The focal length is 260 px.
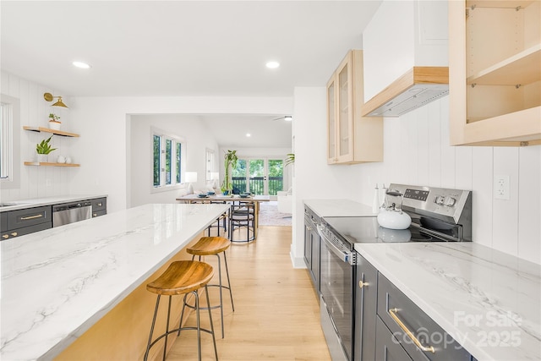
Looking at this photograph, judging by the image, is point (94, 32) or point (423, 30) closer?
point (423, 30)

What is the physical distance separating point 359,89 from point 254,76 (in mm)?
1298

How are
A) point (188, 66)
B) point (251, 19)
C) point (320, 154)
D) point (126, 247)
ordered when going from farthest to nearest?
point (320, 154)
point (188, 66)
point (251, 19)
point (126, 247)

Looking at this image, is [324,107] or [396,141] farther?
[324,107]

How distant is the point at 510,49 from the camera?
906 millimetres

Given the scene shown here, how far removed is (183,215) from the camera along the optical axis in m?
2.07

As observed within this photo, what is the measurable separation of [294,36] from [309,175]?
66.7 inches

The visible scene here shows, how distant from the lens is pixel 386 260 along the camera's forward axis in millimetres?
1067

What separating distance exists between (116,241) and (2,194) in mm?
2845

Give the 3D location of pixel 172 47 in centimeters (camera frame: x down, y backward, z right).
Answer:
(-121, -239, -90)

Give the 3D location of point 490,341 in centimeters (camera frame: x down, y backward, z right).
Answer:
(35, -57, 48)

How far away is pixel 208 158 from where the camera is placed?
929 cm

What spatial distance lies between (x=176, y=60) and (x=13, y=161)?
7.71 feet

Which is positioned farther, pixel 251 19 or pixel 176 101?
pixel 176 101

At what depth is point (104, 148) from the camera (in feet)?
12.9

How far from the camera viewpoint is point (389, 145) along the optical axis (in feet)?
7.51

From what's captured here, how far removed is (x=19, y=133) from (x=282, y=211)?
4.22 meters

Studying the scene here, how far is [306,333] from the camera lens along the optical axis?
202 centimetres

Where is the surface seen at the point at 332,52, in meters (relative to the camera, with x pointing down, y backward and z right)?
(-1.20, -2.47, 0.58)

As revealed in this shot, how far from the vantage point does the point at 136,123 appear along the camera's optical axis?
15.6 feet

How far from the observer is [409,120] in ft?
6.38

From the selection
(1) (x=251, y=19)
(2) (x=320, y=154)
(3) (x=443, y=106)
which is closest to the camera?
(3) (x=443, y=106)

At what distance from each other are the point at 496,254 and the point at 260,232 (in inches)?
178
